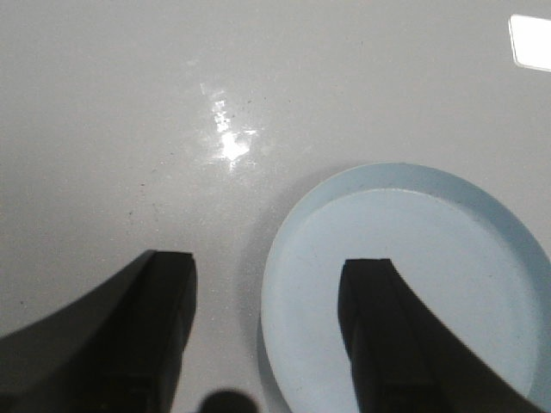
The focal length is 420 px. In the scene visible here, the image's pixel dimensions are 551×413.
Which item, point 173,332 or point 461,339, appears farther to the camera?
point 461,339

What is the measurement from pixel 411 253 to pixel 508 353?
81 millimetres

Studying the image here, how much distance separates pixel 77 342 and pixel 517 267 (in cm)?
29.2

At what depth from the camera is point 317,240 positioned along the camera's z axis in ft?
0.920

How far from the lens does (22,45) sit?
1.068 feet

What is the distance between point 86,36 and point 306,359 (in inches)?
11.37

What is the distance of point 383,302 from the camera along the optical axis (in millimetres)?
94

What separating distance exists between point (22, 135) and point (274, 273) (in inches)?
7.74

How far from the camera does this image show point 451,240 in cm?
29.0

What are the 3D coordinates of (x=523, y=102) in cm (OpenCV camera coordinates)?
(20.2, -6.9, 34.8)

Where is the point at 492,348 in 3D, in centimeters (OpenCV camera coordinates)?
(13.3, 9.9, 26.2)

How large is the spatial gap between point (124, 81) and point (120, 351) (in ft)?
0.913

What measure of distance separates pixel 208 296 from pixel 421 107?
0.716 feet

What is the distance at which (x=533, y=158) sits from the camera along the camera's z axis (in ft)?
1.069

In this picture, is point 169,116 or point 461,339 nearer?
point 461,339

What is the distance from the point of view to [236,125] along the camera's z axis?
31.3cm

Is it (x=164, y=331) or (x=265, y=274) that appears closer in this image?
(x=164, y=331)

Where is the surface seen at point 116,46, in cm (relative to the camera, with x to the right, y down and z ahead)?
(-12.5, -11.0, 33.3)

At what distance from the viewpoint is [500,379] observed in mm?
71

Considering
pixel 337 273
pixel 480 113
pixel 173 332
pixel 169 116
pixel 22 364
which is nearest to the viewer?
pixel 22 364

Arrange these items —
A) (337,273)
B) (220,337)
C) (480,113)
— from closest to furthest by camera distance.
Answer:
(220,337)
(337,273)
(480,113)

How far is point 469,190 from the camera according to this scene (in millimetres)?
294

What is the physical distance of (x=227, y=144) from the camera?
0.305 m
